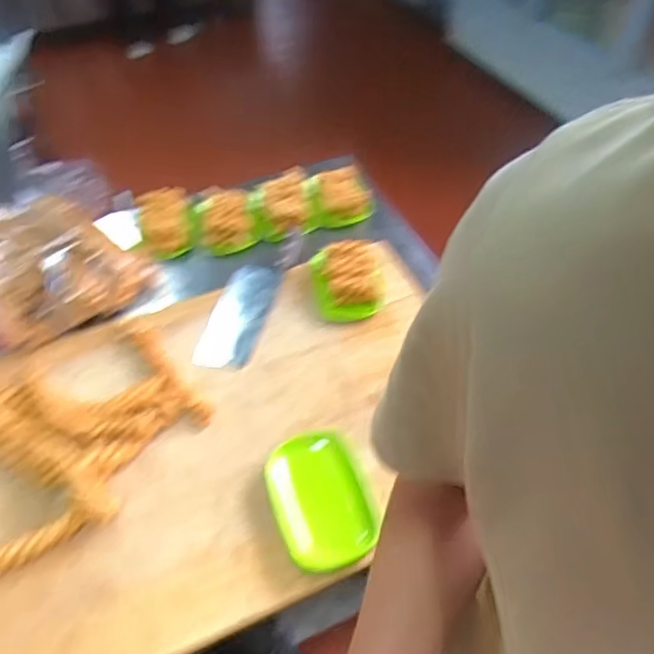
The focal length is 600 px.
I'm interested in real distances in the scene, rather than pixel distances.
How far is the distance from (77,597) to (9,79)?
231.7cm

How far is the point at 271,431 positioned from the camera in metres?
0.88

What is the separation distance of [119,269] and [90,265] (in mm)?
48

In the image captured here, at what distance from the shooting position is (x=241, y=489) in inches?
32.47

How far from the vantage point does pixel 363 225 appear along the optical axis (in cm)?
119.3

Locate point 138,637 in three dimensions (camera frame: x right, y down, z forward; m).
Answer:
(-0.213, 0.348, 0.709)

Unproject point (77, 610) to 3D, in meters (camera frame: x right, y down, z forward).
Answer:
(-0.293, 0.329, 0.732)

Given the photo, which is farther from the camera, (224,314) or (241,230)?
(241,230)

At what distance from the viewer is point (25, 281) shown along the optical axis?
3.237ft

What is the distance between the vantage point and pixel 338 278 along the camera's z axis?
1013 mm

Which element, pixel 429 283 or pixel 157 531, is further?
pixel 429 283

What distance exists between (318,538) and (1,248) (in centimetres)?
67.8

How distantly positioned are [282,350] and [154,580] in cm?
37.0

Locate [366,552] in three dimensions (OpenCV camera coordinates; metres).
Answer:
(0.046, 0.263, 0.732)

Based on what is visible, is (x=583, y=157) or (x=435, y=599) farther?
(x=435, y=599)

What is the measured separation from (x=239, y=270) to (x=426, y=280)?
1.149 feet

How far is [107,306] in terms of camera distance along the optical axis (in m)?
1.02

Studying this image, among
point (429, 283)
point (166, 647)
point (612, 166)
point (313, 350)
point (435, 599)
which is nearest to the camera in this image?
point (612, 166)

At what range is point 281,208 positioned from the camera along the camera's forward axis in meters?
1.18

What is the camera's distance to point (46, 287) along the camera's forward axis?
3.207 ft

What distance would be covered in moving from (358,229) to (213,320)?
35.5 cm

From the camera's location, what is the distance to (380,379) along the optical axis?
0.94 metres

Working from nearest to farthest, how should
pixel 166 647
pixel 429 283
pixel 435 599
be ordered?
1. pixel 435 599
2. pixel 166 647
3. pixel 429 283
